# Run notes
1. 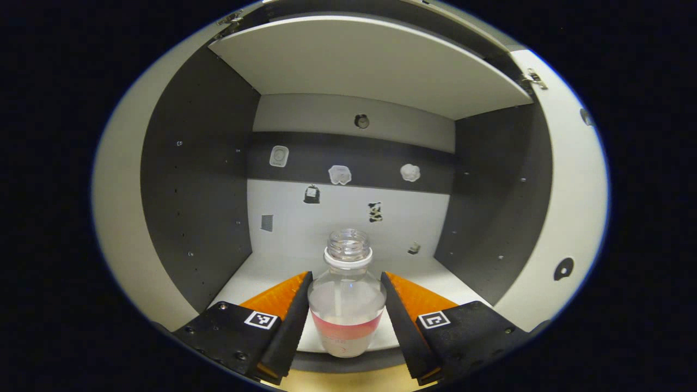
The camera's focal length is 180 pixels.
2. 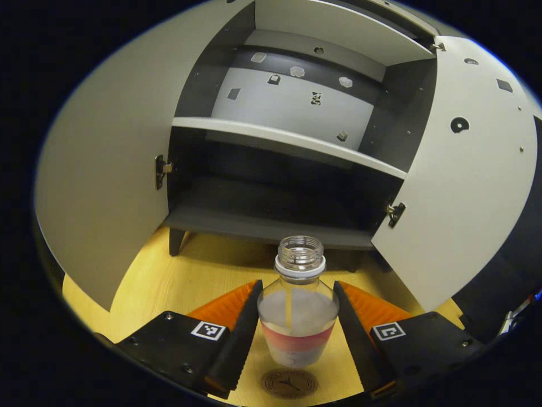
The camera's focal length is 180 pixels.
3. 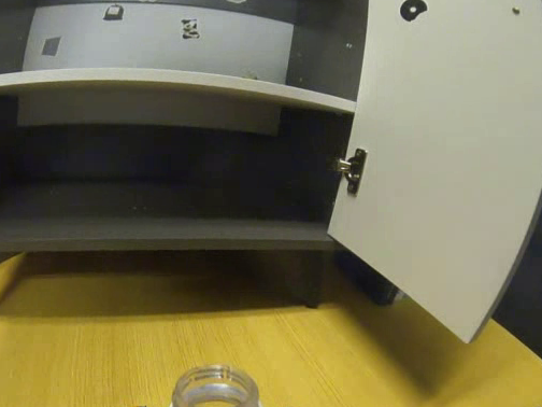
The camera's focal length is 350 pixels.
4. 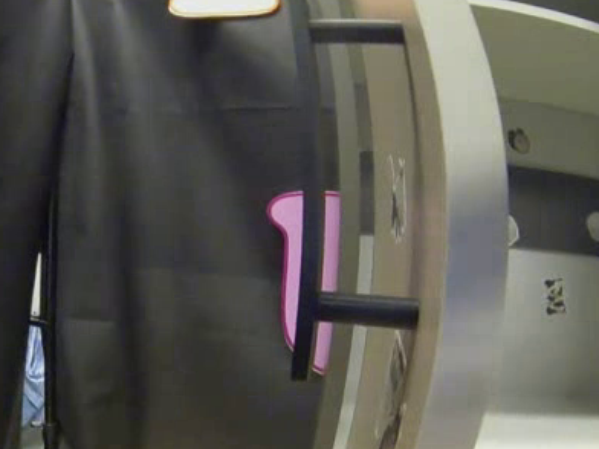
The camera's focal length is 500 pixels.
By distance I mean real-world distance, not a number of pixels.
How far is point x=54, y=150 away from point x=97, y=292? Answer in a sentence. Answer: The vector from point x=54, y=150 to point x=97, y=292 has a length of 25.5 cm.
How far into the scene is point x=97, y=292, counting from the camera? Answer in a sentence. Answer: The photo places point x=97, y=292 at a depth of 67.5 cm.
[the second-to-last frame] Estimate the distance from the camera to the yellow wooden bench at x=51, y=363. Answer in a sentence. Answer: The depth of the yellow wooden bench at x=51, y=363 is 26.1 cm.
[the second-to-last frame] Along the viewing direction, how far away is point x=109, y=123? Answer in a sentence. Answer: The range from the camera to point x=109, y=123 is 51.1 cm.
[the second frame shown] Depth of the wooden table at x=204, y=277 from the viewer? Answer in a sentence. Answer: Judging by eye, the wooden table at x=204, y=277 is 33.5 cm from the camera.
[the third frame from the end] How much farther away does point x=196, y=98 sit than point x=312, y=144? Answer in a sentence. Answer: The depth of point x=196, y=98 exceeds that of point x=312, y=144 by 4.4 cm.
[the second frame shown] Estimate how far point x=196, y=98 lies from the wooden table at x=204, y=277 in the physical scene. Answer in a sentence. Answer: Taking depth into account, the wooden table at x=204, y=277 and point x=196, y=98 are 42.4 cm apart.
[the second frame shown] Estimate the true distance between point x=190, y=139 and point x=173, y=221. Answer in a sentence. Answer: A string stretched from point x=190, y=139 to point x=173, y=221 would measure 20.0 cm.
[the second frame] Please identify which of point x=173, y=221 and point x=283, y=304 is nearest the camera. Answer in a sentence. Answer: Between point x=173, y=221 and point x=283, y=304, the lens is nearest to point x=283, y=304.
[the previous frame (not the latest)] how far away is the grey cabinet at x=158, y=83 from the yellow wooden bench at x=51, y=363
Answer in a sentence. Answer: The vector from the yellow wooden bench at x=51, y=363 to the grey cabinet at x=158, y=83 has a length of 34.6 cm.
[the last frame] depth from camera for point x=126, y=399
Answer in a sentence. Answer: Point x=126, y=399 sits 68.5 cm from the camera.
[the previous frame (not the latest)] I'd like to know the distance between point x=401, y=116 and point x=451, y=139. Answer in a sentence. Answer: The vector from point x=401, y=116 to point x=451, y=139 has a length of 7.3 cm.
